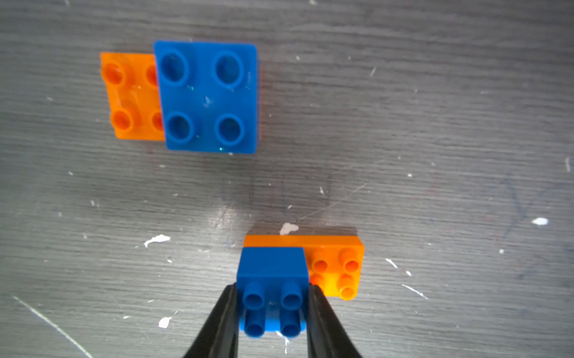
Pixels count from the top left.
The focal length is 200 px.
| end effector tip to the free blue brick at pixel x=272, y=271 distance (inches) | 0.7 |
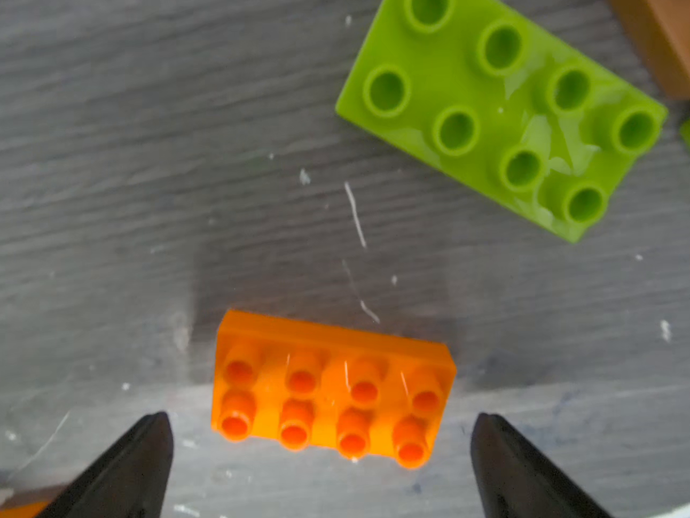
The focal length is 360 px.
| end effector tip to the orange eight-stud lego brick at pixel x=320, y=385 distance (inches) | 0.5 |
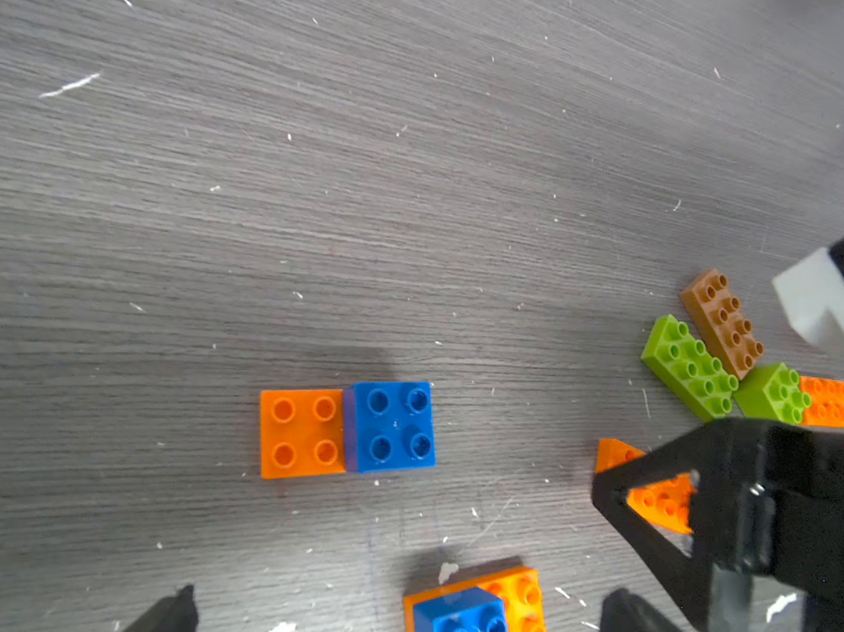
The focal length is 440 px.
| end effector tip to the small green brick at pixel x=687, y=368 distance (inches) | 9.6 |
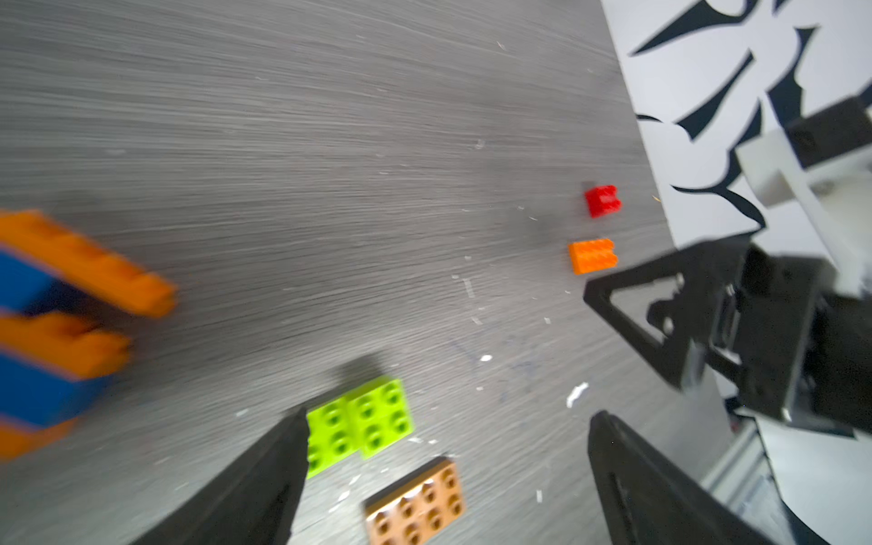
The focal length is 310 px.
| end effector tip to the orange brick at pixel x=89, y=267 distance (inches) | 6.4 |
